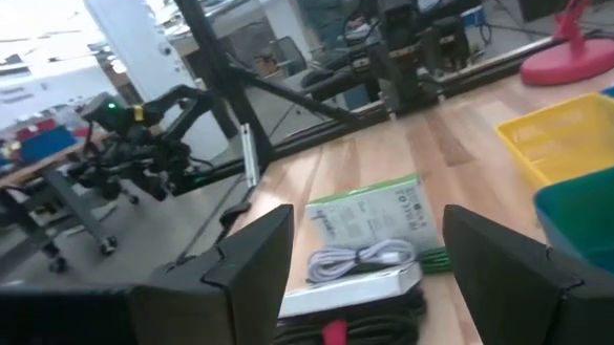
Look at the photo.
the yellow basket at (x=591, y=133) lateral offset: right: 10.8 in
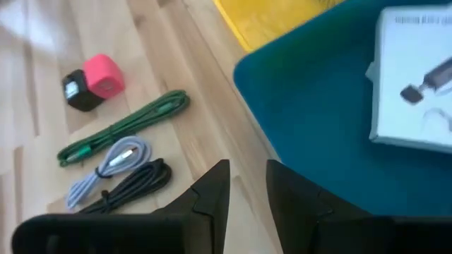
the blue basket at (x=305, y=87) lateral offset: right: 2.6 in
